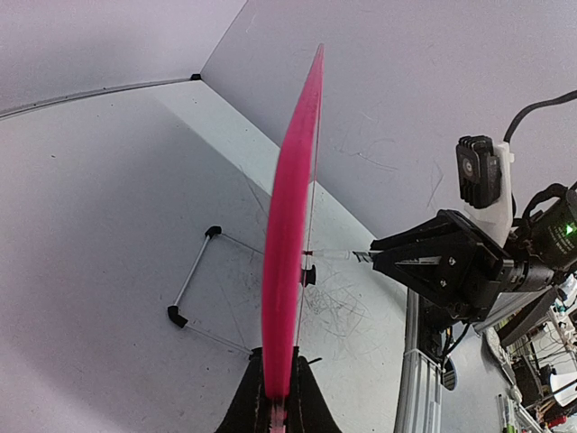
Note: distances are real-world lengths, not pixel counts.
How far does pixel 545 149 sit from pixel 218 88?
825mm

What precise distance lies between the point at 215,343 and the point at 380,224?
0.536 meters

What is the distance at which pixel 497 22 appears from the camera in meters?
0.454

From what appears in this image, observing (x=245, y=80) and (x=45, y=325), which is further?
(x=245, y=80)

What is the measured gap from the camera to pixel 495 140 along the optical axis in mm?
554

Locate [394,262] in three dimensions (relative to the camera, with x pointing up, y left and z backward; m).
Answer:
(-0.041, -0.090, -0.230)

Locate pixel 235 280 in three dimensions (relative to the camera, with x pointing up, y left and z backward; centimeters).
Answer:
(-8.9, 5.8, -38.3)

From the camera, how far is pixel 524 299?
2.166 ft

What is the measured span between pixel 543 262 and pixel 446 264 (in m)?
0.111

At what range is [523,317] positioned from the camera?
93.4cm

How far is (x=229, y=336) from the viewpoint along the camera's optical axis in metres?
0.323

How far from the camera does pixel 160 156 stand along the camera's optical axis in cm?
44.4

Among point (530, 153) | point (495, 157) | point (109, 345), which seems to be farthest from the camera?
point (530, 153)

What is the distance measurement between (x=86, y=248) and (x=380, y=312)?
487 millimetres

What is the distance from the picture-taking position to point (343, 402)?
1.133ft

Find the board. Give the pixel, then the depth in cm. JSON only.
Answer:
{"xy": [293, 225], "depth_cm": 5.2}

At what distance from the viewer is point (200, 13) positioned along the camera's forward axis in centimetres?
54.2

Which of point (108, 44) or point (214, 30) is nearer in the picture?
point (108, 44)
